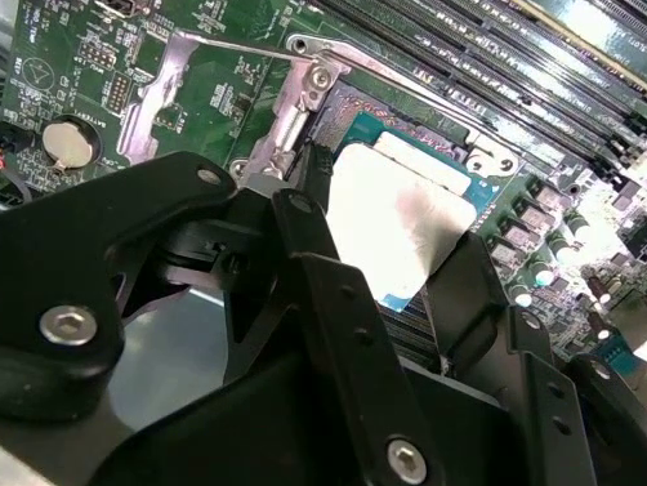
When you look at this picture and think about how far things are from the camera, which would you say is nearer, point 214,261 or point 387,277? Return JSON.
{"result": "point 214,261"}
How far is point 428,56 to the cpu seen at 395,228, in cm? No need to be exact. Return JSON.
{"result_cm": 7}
From point 214,261, how far is point 387,277, in cm? No need to be exact. Return JSON.
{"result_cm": 7}
